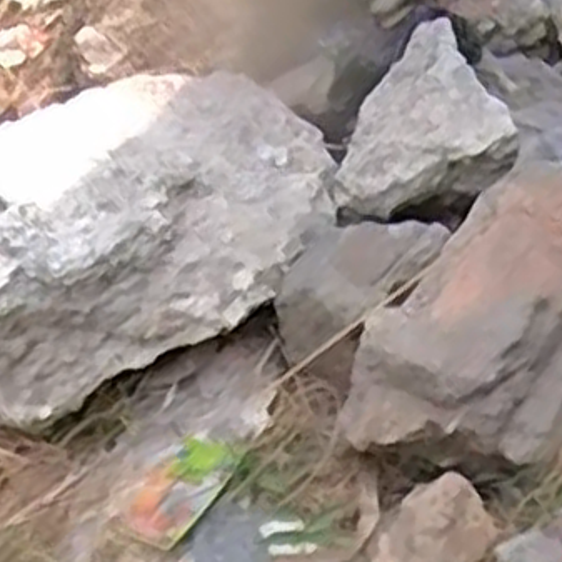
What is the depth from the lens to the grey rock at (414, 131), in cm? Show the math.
Edge pixels: (426, 21), (425, 201)
Actual size across the line of sight ~ 17.2 cm
Size in pixels = sqrt((426 - 425)**2 + (201 - 21)**2) = 180 px
Focal length ~ 1100 px
Depth = focal length * actual size / size in pixels = 1100 * 17.2 / 180 = 105.1 cm
